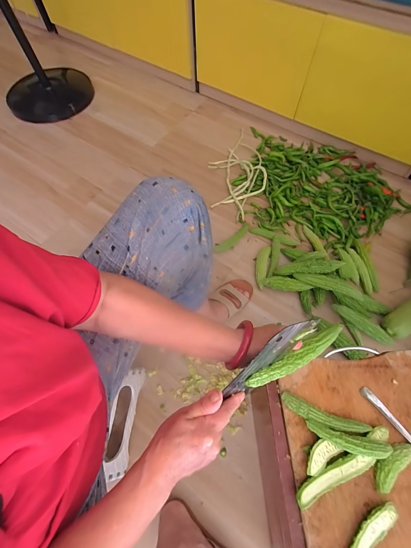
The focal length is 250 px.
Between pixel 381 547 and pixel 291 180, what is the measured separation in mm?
959

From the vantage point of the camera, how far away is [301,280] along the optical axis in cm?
72.8

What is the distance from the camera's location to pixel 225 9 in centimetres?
90.5

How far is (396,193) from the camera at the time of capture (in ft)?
2.912

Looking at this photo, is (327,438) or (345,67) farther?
(345,67)

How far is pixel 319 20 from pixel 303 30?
0.058 m

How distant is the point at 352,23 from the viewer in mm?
735

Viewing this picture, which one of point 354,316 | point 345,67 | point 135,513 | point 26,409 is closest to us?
point 26,409

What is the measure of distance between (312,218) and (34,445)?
0.888m

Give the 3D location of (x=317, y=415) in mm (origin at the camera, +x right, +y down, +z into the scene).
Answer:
(187, 237, 412)

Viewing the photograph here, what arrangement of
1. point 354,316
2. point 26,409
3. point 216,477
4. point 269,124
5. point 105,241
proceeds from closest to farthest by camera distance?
point 26,409, point 105,241, point 216,477, point 354,316, point 269,124

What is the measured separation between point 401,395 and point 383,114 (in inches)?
38.91

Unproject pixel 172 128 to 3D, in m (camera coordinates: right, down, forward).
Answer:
(-0.144, -0.638, 1.080)

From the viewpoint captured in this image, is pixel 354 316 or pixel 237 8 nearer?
pixel 354 316

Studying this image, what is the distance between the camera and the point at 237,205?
91.9cm

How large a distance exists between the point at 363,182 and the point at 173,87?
0.981 metres

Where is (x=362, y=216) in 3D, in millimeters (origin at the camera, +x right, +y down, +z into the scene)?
(550, -201, 863)

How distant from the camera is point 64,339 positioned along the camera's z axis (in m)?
0.250

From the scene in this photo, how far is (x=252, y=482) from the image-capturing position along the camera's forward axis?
0.582 metres

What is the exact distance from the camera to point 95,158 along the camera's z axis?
1.031m

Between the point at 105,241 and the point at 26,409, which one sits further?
the point at 105,241

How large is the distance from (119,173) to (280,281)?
0.766m

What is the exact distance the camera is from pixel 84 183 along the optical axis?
0.965 metres
